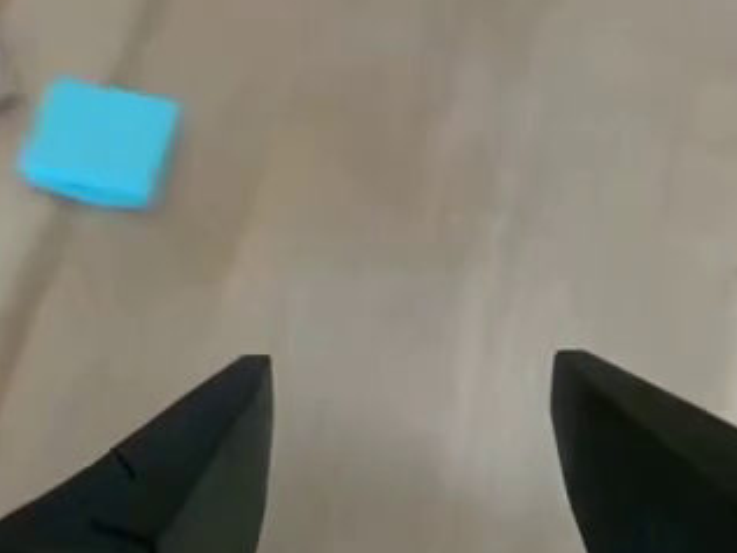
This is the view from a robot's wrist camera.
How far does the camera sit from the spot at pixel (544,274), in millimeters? 209 millimeters
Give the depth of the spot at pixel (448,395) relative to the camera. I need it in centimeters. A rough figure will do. 20 centimeters
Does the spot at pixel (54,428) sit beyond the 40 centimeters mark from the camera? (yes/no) no
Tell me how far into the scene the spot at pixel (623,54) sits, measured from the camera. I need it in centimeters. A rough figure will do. 23 centimeters
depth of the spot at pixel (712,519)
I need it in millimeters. 68 millimeters
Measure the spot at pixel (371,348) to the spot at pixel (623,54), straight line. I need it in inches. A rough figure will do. 5 inches
